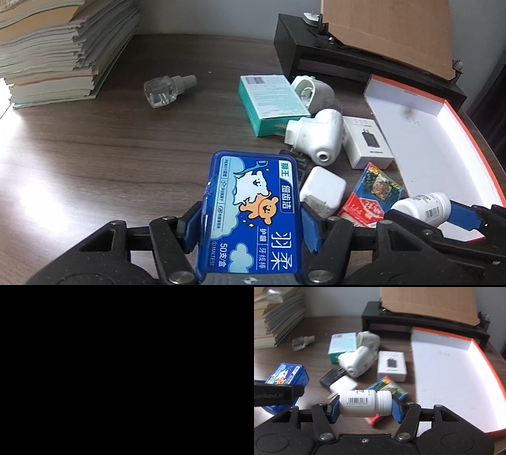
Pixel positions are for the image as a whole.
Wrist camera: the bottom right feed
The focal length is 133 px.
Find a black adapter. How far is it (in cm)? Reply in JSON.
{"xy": [328, 377], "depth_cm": 26.5}
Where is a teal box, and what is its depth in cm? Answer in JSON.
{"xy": [342, 346], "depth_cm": 33.3}
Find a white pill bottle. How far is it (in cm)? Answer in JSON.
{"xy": [364, 403], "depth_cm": 12.0}
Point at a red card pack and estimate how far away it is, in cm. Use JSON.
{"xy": [389, 385], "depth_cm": 24.9}
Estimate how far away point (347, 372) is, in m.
0.299
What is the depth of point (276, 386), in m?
0.099
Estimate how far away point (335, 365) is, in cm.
32.5
